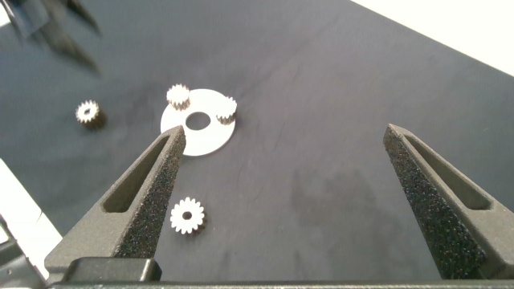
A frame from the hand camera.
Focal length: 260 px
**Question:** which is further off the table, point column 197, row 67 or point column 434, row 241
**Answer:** point column 434, row 241

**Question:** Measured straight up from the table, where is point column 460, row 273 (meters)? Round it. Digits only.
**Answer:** 0.34

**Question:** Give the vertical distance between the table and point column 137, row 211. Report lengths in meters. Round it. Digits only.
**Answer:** 0.35

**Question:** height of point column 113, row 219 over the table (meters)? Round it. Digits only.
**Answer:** 0.35

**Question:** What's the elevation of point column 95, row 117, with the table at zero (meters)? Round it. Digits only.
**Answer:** 0.02

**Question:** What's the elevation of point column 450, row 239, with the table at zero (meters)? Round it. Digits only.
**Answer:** 0.34

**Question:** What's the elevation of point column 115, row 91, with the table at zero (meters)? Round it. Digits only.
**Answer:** 0.00

